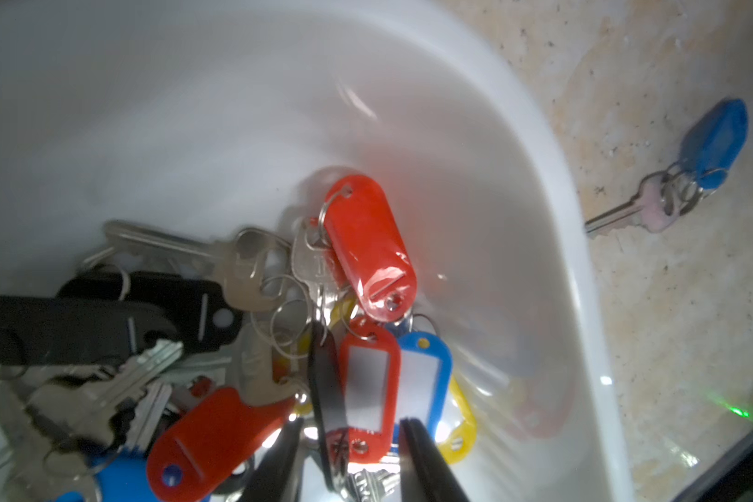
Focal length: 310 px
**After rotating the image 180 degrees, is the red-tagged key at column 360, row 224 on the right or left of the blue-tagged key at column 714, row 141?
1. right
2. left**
1. right

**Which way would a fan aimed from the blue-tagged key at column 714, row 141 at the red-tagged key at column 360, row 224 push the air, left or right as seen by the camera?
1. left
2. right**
1. left

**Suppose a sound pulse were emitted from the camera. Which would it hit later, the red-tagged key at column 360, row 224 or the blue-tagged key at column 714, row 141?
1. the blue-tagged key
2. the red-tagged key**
1. the blue-tagged key

